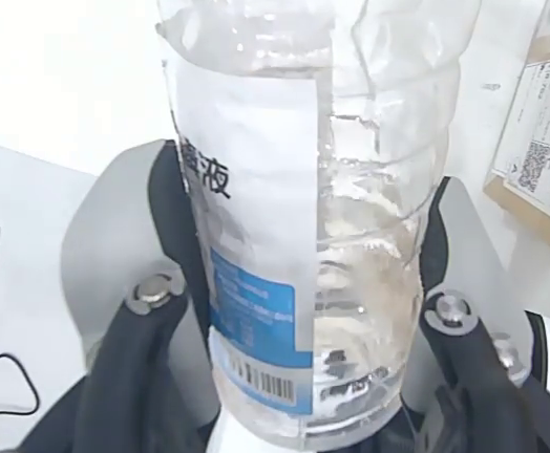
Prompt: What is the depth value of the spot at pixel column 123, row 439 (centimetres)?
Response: Somewhere near 7.3 centimetres.

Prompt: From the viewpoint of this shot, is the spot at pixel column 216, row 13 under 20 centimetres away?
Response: yes

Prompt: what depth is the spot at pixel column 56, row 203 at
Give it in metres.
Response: Approximately 1.042 metres.

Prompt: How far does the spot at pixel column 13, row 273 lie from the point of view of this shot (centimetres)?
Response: I'd estimate 110.8 centimetres.

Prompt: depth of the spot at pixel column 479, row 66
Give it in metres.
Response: 0.328 metres from the camera.

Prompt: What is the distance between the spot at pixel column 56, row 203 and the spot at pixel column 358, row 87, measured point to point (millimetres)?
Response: About 1064 millimetres, straight-line.

